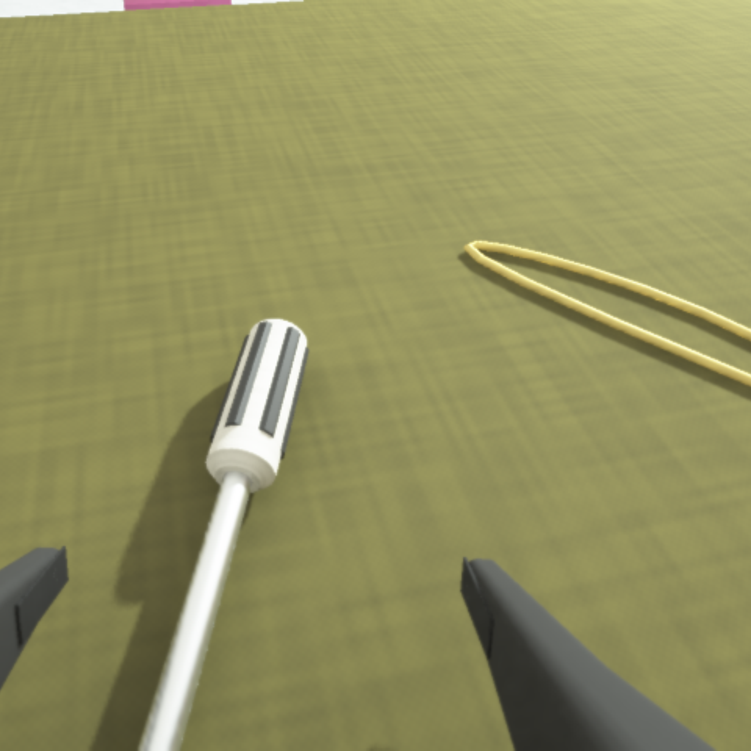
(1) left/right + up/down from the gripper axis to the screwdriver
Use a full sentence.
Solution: Getting the TCP in line with the screwdriver takes 0.8 cm to the left and 1.1 cm up.
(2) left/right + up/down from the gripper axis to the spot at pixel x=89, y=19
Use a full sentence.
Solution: Getting the TCP in line with the spot at pixel x=89, y=19 takes 14.9 cm to the left and 20.8 cm up.
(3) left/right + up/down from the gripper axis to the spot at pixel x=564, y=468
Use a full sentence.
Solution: Getting the TCP in line with the spot at pixel x=564, y=468 takes 7.7 cm to the right and 0.5 cm up.
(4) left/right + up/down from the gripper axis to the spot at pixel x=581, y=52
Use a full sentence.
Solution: Getting the TCP in line with the spot at pixel x=581, y=52 takes 17.5 cm to the right and 17.5 cm up.
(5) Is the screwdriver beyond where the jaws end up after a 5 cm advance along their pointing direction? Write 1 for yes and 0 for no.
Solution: 0
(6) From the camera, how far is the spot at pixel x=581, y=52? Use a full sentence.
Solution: The spot at pixel x=581, y=52 is at a depth of 38.5 cm.
